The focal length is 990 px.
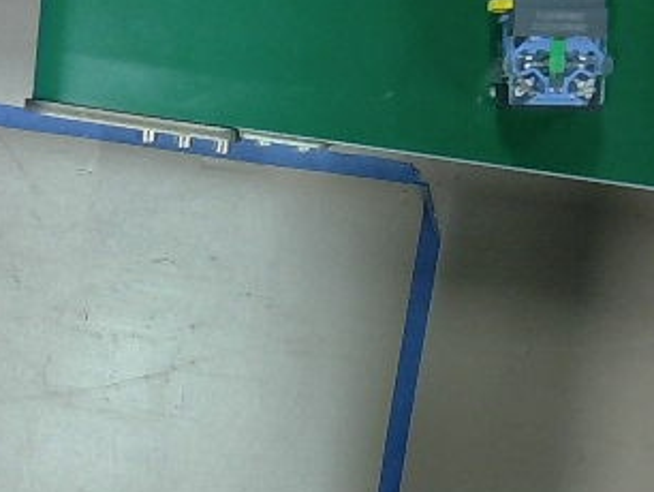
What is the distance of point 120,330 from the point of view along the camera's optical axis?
45.8 centimetres

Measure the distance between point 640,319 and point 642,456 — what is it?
0.07 m

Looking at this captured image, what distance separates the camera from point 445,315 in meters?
0.46

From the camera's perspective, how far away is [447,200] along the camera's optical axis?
449mm

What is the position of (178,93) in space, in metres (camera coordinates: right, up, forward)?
(-0.055, 0.057, 0.373)

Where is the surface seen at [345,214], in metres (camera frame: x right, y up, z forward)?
(0.008, 0.014, 0.451)

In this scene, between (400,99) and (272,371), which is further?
(272,371)

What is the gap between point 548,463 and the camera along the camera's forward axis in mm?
464

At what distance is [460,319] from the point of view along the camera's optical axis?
456mm

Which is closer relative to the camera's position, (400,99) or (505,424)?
(400,99)

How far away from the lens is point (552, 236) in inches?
17.74

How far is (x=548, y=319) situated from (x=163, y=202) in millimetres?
184

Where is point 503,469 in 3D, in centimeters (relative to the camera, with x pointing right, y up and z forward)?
(8.4, -10.6, 46.4)

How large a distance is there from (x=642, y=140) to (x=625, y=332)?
0.12 metres

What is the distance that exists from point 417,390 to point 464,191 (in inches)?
3.73

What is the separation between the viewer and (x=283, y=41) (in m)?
0.37

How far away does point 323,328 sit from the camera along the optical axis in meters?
0.46

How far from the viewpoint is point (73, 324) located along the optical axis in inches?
18.04

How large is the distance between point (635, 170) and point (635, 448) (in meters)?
0.15

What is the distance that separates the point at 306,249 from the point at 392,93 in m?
0.10

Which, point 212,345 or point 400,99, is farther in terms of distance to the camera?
point 212,345
